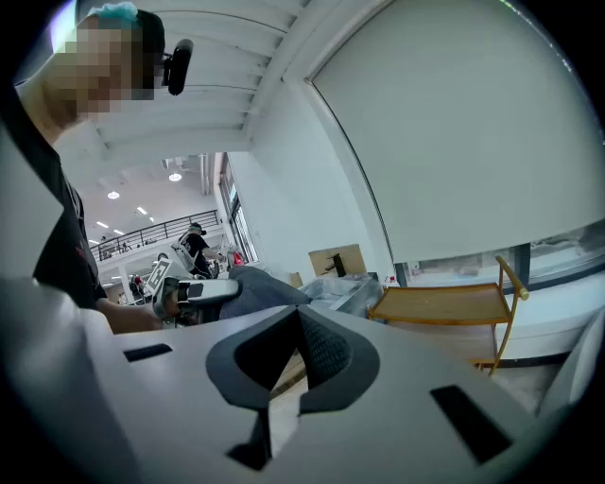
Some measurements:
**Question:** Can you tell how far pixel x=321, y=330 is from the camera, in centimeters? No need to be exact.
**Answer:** 7 centimeters

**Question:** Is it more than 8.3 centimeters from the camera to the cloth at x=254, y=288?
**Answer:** yes

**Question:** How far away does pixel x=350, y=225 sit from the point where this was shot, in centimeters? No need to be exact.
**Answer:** 96 centimeters

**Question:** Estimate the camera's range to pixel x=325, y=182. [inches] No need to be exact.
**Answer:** 41 inches

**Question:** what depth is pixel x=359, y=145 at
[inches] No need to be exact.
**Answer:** 36 inches

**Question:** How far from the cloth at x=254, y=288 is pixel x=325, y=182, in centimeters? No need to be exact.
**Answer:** 101 centimeters

